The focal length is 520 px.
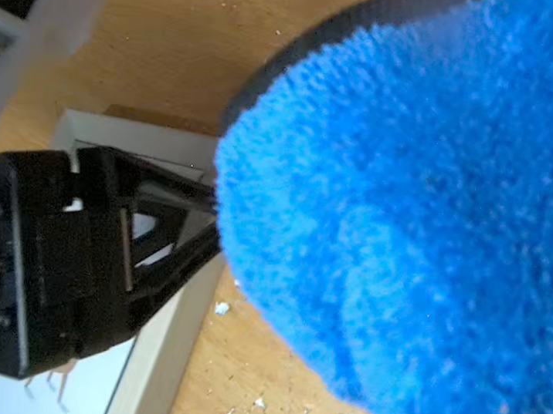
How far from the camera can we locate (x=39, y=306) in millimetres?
196

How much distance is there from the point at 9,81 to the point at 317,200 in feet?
0.588

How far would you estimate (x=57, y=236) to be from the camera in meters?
0.197

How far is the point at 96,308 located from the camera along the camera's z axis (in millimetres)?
203

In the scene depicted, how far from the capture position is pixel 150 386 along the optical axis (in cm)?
28.7

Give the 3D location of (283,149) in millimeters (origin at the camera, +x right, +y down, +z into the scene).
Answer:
(2, -8, 80)

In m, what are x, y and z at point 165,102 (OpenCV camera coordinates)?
(-0.064, -0.062, 0.354)

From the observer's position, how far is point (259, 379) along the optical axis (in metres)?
0.265

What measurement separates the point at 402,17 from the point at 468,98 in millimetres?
15

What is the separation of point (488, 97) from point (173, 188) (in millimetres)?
176

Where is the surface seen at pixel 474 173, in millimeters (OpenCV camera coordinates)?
(26, -4, 64)

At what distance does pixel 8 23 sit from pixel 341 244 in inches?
7.35

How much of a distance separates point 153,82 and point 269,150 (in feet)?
0.992

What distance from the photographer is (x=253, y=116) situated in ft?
0.274

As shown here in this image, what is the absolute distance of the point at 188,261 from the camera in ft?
0.764

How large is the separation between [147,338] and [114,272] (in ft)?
0.307

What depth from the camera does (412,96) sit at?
0.225ft

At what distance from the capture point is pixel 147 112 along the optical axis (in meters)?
0.361
